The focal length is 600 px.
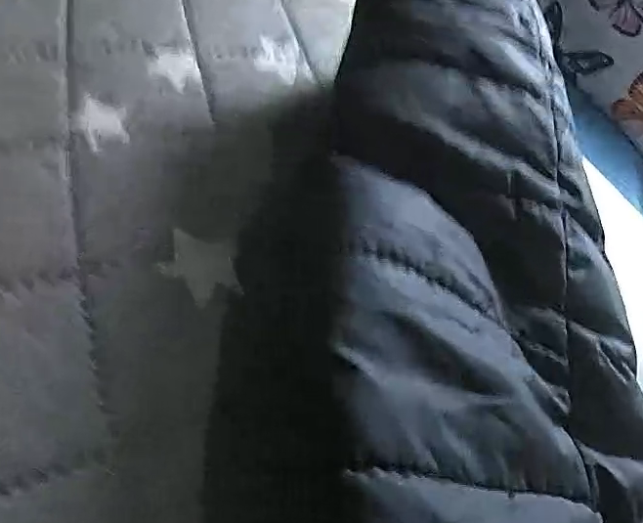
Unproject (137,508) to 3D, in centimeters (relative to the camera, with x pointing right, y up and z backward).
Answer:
(-5.7, -6.8, -16.2)

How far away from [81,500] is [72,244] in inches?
3.58

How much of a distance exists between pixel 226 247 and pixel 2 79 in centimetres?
13.5

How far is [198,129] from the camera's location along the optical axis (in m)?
0.273

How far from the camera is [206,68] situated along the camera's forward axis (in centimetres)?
30.4

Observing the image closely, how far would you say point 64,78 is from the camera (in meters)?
0.253

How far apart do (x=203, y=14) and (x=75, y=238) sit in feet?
0.620

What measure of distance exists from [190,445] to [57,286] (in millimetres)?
72

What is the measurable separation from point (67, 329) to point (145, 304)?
0.030m

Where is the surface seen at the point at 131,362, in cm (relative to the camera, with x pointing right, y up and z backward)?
(-6.3, -2.9, -19.1)

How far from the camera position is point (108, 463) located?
0.546ft

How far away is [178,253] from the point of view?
226 mm

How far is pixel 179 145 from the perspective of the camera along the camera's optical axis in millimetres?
261

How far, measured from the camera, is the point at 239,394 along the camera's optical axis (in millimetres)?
201

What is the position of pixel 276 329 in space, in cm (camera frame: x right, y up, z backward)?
(-1.7, -2.5, -22.5)

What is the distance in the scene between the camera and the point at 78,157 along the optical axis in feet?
0.756

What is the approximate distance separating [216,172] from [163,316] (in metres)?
0.078

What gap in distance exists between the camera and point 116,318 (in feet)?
0.649
